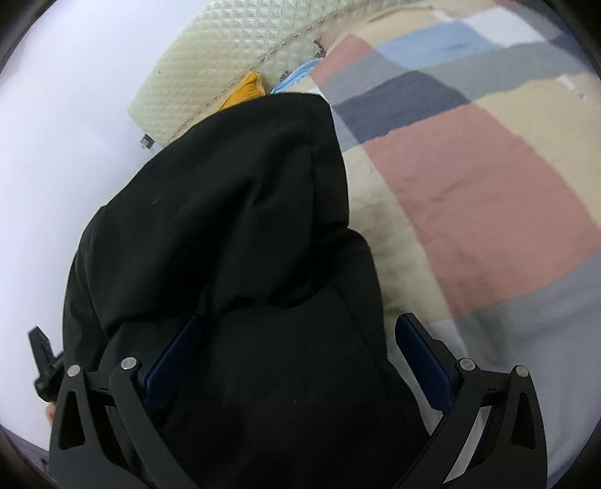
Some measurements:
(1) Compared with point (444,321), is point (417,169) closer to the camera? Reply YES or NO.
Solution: NO
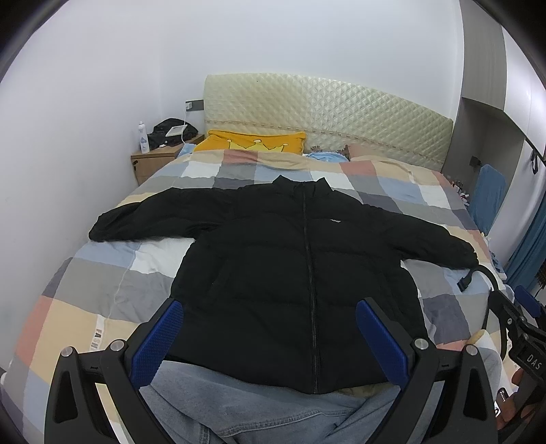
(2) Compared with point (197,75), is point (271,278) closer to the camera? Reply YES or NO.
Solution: YES
